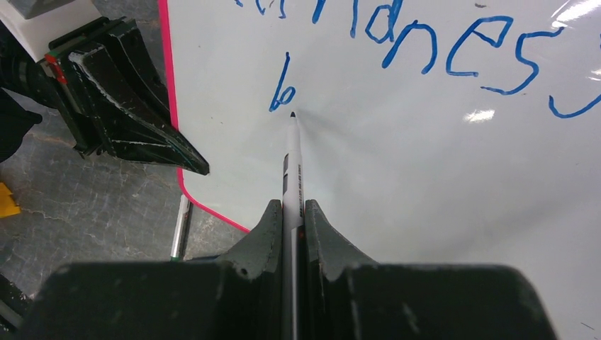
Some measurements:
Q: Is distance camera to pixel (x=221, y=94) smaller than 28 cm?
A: yep
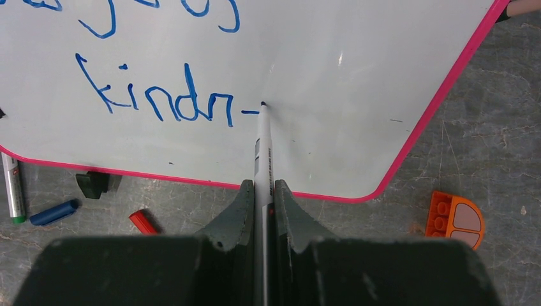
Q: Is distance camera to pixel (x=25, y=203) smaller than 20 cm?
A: nope
